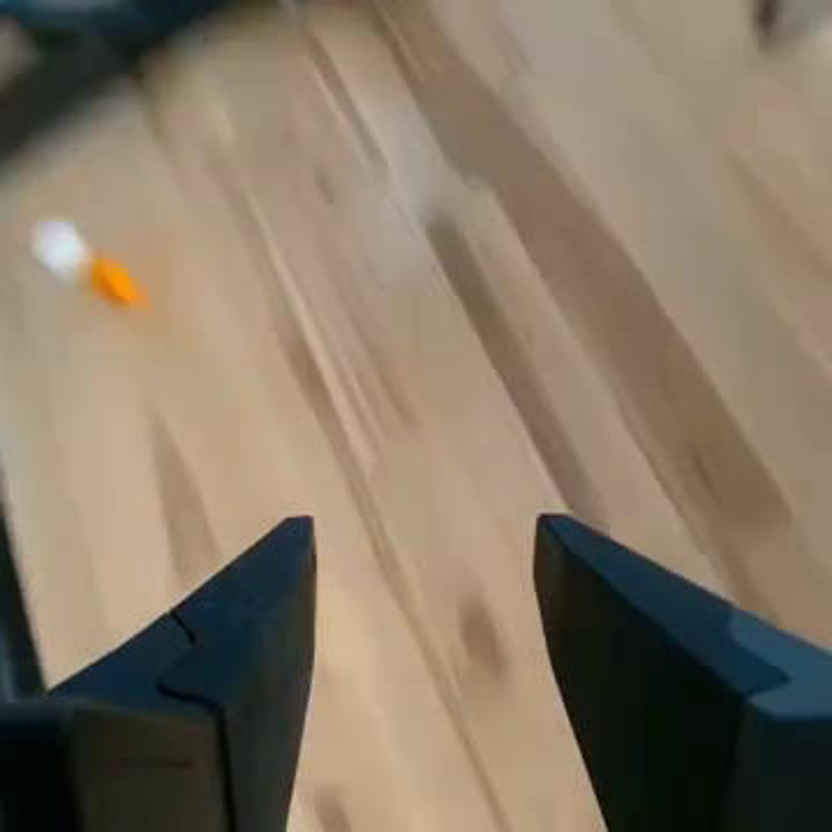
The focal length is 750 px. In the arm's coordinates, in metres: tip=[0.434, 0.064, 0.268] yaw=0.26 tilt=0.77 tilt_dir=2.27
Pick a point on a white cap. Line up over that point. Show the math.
White cap: at (61, 250)
Going straight down, the gripper lands at: (609, 627)
Error right in the picture ≈ -0.276 m
Error up in the picture ≈ 0.212 m
Picture right, in the arm's axes = (cos(yaw), sin(yaw)) = (cos(0.26), sin(0.26)) = (0.966, 0.257)
Picture up, in the arm's axes = (-sin(yaw), cos(yaw)) = (-0.257, 0.966)
Move = error right × picture right + error up × picture up = -0.276 × (0.966, 0.257) + 0.212 × (-0.257, 0.966) = (-0.321, 0.134) m
New position = tip + move = (0.434, 0.064) + (-0.321, 0.134) = (0.113, 0.198) m
Length of the move = √((-0.321)² + 0.134²) = 0.348 m
Lined up already (within 0.02 m)? 0.348 ≥ 0.02, so no
